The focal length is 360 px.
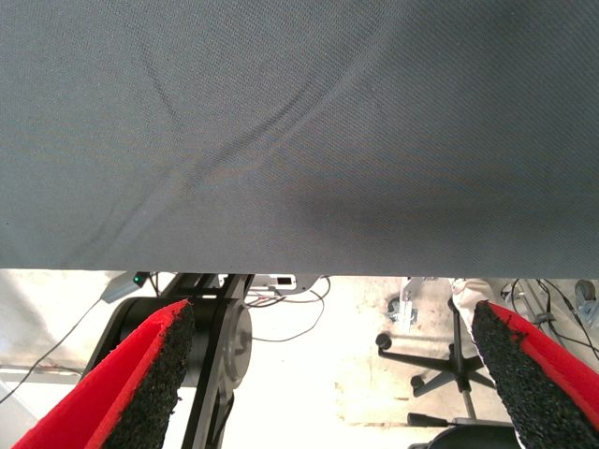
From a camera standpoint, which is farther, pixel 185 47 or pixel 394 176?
pixel 394 176

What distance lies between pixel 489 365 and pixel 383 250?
7.9cm

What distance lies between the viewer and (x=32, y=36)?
0.394ft

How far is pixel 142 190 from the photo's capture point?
0.156 metres

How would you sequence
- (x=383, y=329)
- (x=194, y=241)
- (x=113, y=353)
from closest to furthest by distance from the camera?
(x=113, y=353) → (x=194, y=241) → (x=383, y=329)

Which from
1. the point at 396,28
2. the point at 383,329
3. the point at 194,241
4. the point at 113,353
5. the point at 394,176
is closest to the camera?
the point at 113,353

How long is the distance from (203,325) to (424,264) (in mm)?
374

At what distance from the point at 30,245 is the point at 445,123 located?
20.2cm

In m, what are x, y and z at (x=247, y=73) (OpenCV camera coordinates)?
(-0.019, -0.054, 0.123)

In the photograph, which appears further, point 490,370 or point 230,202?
point 230,202

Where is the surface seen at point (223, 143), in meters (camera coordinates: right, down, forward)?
(-0.031, -0.034, 0.140)

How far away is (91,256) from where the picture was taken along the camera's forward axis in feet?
0.598

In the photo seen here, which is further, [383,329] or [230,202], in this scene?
[383,329]

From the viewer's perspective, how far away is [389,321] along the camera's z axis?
4.931ft

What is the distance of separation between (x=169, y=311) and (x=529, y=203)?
0.464 feet

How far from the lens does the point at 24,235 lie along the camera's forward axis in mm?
177

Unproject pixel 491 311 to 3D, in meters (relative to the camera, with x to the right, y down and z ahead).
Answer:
(0.048, 0.020, 0.091)

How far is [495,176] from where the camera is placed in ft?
0.459

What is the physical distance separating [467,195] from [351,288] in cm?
128.8

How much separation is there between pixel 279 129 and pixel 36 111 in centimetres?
9.4

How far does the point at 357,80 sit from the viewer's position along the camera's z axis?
122mm

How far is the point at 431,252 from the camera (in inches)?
6.49

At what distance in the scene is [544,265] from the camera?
16.5 cm
